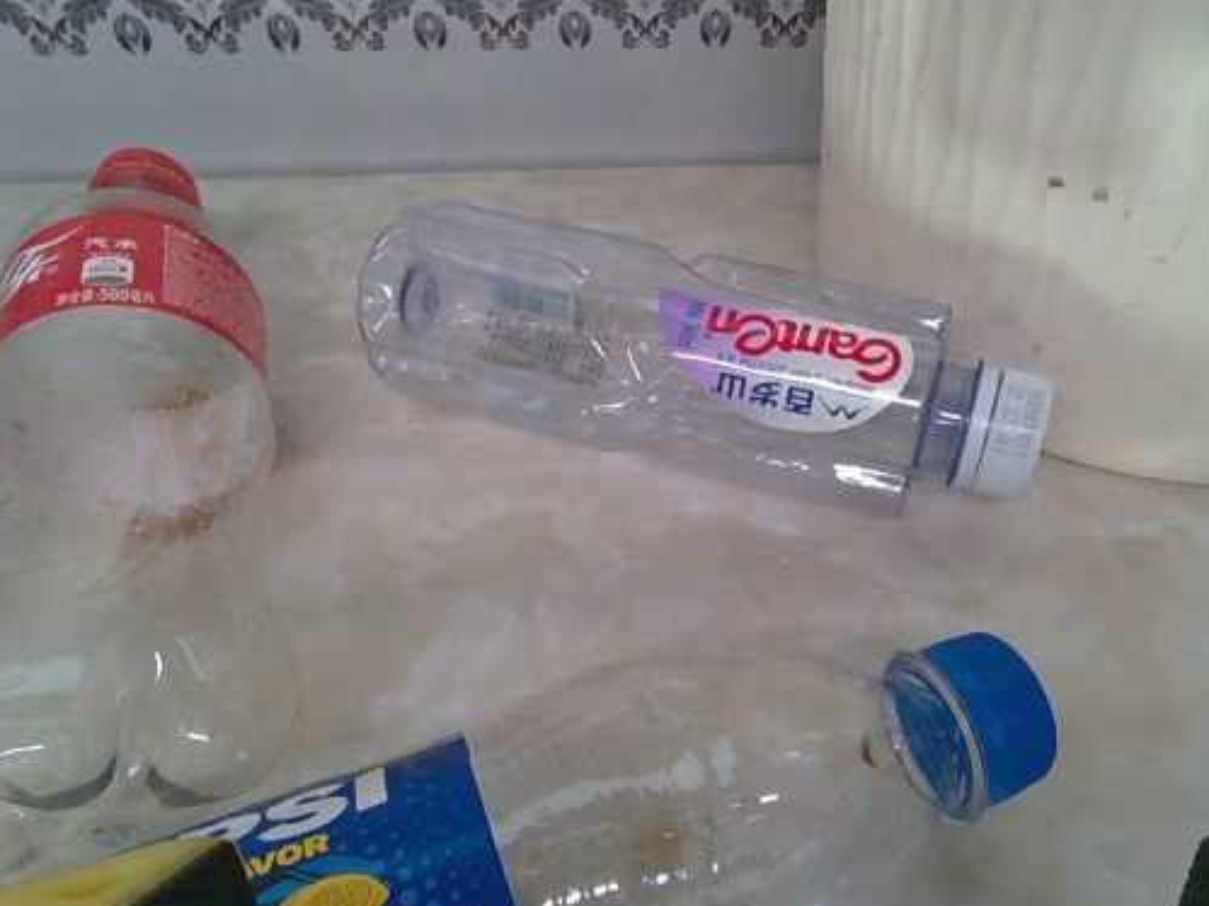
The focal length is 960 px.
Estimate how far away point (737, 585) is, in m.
0.239
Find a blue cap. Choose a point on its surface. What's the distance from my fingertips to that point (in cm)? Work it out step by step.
Where the fingertips would meet: at (724, 886), depth ≈ 9.3 cm
Blue cap: at (1004, 703), depth ≈ 16.3 cm
Forward = object depth - fingertip depth = 16.3 - 9.3 = 7.0 cm
Right of the fingertips ≈ 4.8 cm
Down from the fingertips ≈ -0.5 cm
Total distance = √(forward² + right² + down²) = √(7.0² + 4.8² + (-0.5)²) = 8.5 cm
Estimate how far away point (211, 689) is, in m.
0.169
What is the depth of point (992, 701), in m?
0.163
